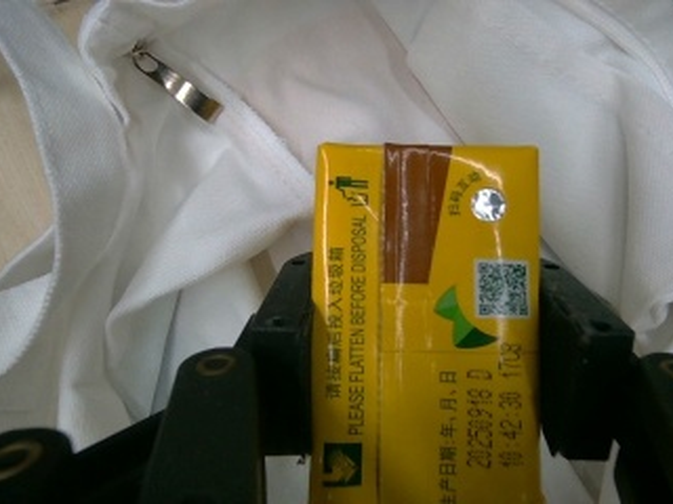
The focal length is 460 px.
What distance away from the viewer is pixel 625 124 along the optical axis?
15.3cm

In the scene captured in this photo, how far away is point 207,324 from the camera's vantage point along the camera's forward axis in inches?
6.81

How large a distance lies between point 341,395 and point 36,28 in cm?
14.6

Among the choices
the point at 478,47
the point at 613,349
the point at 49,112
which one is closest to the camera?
the point at 613,349

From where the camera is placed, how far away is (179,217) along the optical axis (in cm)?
15.6

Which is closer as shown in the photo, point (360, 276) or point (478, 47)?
point (360, 276)

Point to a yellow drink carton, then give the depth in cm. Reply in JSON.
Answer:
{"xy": [423, 234], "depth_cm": 7.0}

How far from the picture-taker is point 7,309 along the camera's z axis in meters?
0.132

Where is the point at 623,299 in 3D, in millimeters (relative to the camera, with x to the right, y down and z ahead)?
(99, 16, 150)

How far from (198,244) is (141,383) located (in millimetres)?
59

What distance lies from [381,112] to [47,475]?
152 millimetres

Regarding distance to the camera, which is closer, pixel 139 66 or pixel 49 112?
pixel 49 112

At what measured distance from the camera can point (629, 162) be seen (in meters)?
0.149

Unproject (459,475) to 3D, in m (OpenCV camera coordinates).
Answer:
(0.017, 0.031, 0.063)

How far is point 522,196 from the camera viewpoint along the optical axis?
70 mm

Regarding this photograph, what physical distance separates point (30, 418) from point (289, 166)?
11.1cm

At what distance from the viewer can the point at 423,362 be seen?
2.57 inches

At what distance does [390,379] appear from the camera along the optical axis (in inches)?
2.58
